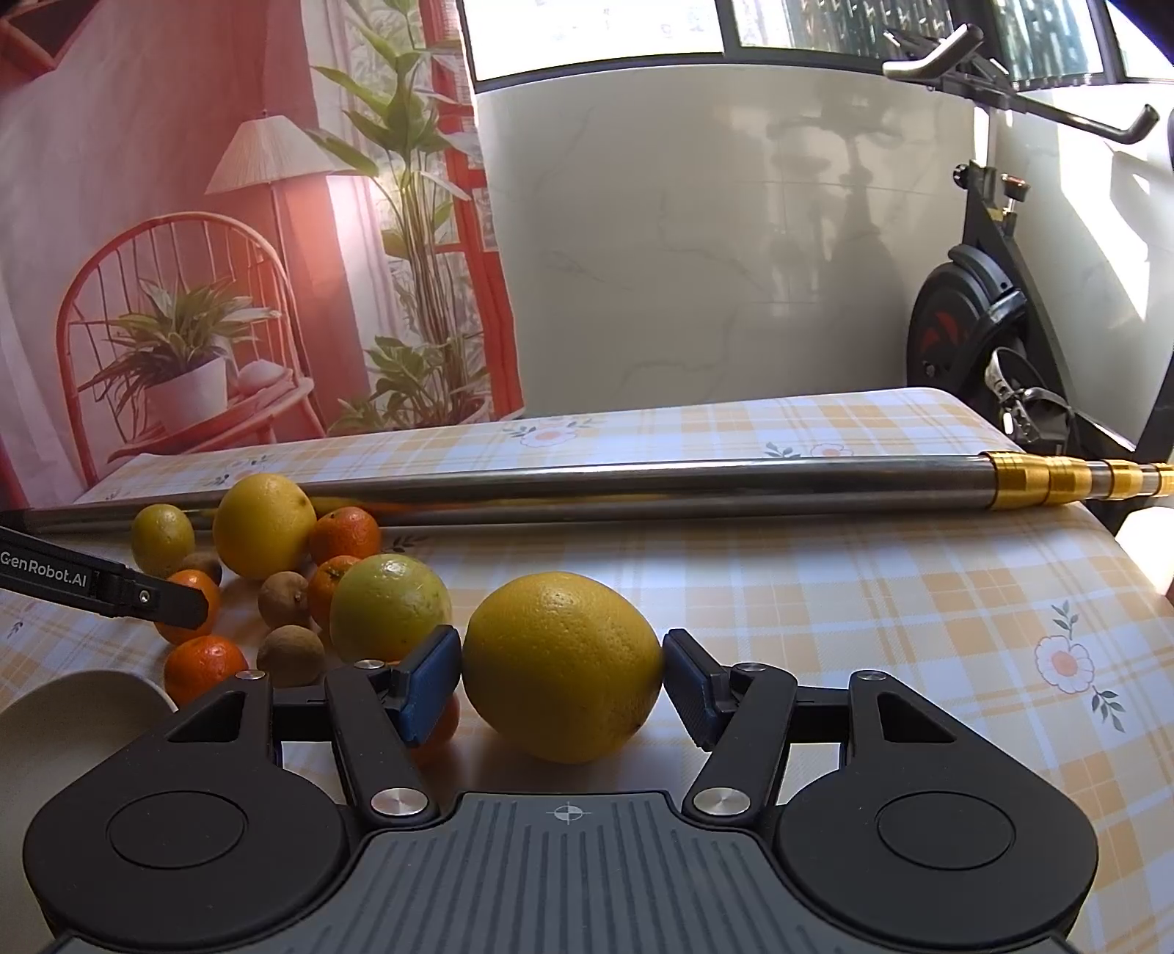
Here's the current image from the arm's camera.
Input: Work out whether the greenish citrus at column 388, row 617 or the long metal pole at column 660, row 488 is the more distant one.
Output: long metal pole
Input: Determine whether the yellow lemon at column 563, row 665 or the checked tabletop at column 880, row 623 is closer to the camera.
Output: yellow lemon
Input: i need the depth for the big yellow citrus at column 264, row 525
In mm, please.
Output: 247
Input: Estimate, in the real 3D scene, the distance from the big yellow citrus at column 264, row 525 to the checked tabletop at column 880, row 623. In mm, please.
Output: 282
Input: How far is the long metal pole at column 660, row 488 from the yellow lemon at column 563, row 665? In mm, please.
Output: 148
